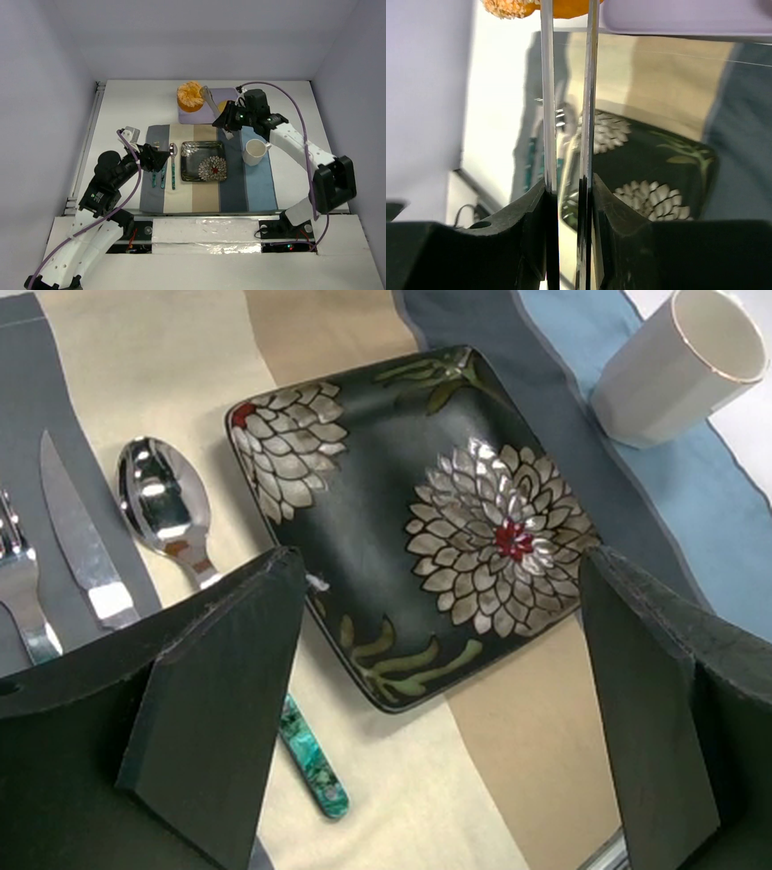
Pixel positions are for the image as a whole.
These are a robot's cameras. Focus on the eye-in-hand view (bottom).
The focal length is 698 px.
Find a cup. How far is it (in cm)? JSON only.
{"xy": [674, 374], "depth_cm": 45.5}
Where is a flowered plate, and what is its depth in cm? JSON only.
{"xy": [358, 635], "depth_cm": 36.3}
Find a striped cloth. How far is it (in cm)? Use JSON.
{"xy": [479, 795], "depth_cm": 36.3}
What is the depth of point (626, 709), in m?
0.10
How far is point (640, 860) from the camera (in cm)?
9.6
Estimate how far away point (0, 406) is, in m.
0.34
